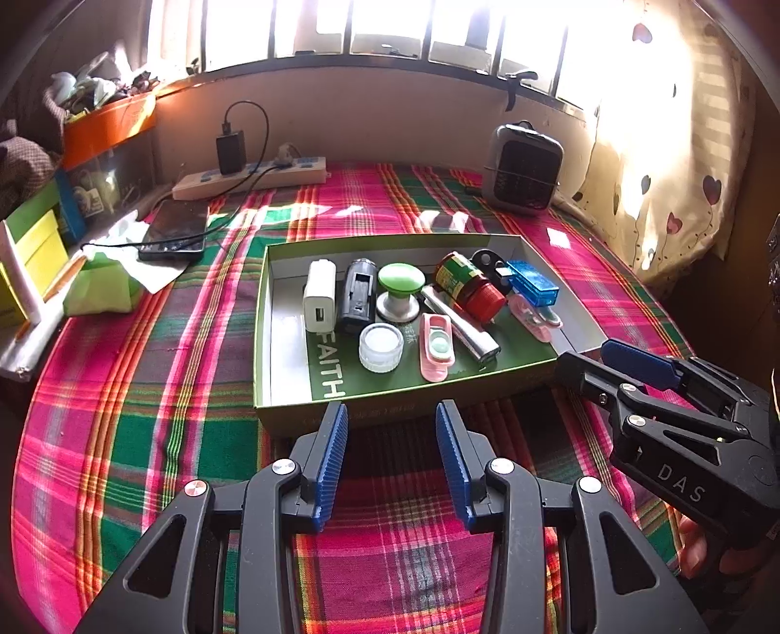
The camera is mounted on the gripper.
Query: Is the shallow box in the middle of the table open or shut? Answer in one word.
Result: Open
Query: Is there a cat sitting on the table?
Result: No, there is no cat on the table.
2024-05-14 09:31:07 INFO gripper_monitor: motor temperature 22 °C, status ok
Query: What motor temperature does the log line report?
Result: The log line reports a motor temperature of 22 °C.
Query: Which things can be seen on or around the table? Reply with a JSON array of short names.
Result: ["plaid tablecloth", "shallow box of small items", "white charger", "small jar with a red lid", "power strip", "black plug-in adapter", "curtain", "barred window", "gripper"]
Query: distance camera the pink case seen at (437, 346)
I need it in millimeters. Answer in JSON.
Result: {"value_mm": 179}
